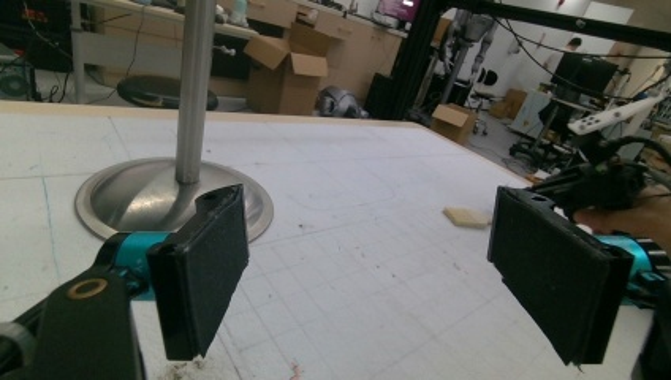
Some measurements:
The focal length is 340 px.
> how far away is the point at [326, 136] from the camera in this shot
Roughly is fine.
It's 53 cm away.
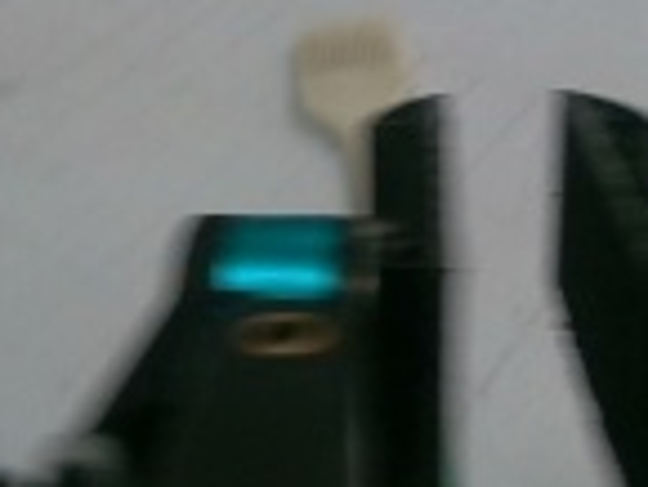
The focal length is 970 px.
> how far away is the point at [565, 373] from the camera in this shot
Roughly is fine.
It's 21 cm away.
